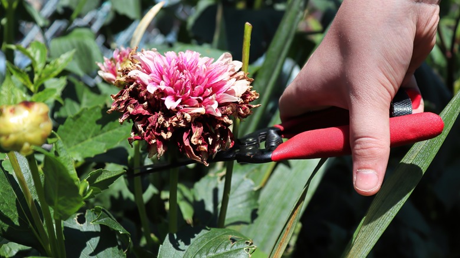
Where along the depth axis is the wilted flower seen at (184, 101), counting from the camera?
A) 40 cm
B) 70 cm
=> A
How far does pixel (368, 58) lie from the point of view of this shot?
A) 19 cm
B) 38 cm
C) 27 cm
D) 55 cm
=> B
What's the depth of the flower stem seen at (235, 135) in this frame?
A) 29 cm
B) 45 cm
C) 18 cm
=> B
I need to know: is the pruning shears seen at (321, 135) over 100 cm from the camera?
A) No
B) Yes
=> A
I'm checking: the red rubber grip seen at (342, 138) further than 30 cm from the camera?
A) No
B) Yes
=> B
How much distance separates the camera from pixel (157, 61)?
A) 85 cm
B) 41 cm
=> B
Along the viewing direction, how far away is pixel (406, 165)?
A) 16 cm
B) 26 cm
C) 42 cm
=> C
How much distance lies between the wilted flower seen at (184, 101) and the flower stem seen at (235, 135), point to point?
A) 14 cm
B) 7 cm
C) 31 cm
=> B
